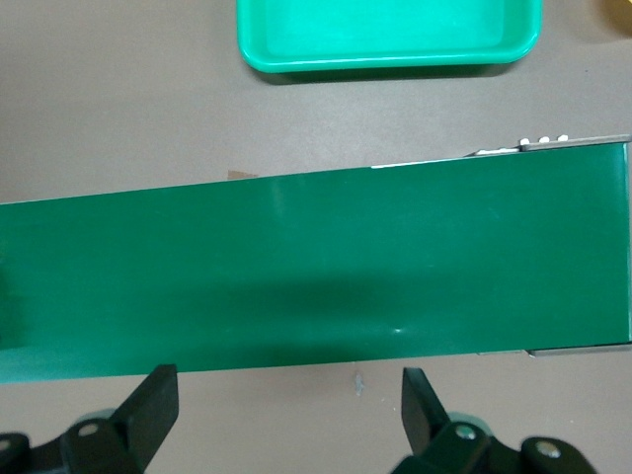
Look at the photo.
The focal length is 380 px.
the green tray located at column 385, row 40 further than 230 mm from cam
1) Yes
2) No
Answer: 1
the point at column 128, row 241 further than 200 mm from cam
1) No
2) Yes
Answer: 2
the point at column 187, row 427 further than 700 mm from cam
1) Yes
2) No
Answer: 2
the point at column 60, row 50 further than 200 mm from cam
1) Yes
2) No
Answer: 1
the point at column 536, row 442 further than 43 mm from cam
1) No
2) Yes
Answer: 2
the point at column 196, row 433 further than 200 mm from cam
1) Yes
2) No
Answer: 1
